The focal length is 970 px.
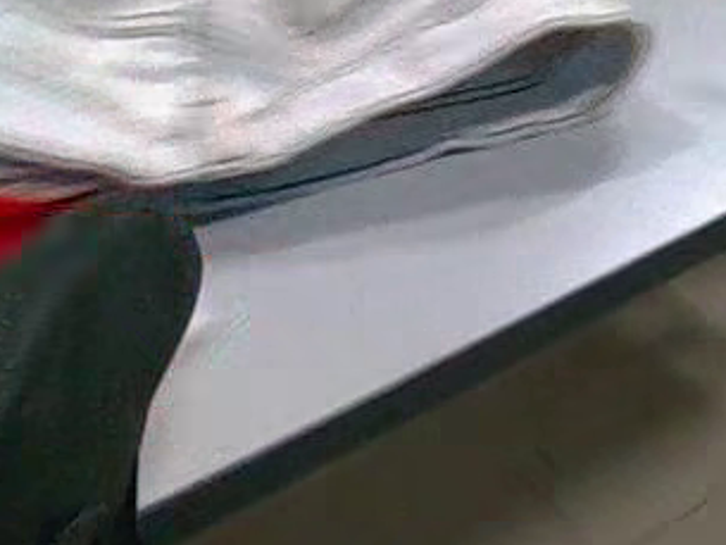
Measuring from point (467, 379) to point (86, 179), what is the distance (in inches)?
4.61

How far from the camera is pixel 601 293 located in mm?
279

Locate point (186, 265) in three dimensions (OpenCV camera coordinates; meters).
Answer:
(-0.018, -0.001, 0.103)

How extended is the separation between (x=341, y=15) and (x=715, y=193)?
0.149 m

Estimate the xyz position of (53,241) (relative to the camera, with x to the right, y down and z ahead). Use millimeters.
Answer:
(-26, -3, 84)

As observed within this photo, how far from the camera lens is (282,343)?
0.859ft

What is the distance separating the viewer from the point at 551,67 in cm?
33.7

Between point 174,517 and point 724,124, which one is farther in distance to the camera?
point 724,124

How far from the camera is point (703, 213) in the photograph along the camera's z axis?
0.986 ft

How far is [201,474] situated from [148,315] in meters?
0.143

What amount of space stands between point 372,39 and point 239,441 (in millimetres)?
158

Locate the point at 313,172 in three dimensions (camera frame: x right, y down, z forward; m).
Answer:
(-0.016, -0.032, 0.313)

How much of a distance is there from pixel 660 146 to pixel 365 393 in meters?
0.152

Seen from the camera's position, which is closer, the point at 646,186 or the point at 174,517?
the point at 174,517

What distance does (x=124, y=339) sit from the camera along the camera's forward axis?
8.6 centimetres

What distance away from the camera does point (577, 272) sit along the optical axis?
0.280 m

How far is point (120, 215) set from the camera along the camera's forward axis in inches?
3.55

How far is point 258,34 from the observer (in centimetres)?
34.2

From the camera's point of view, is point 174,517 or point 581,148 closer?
point 174,517

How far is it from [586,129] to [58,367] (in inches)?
11.50

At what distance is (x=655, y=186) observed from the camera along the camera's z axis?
31.2 centimetres
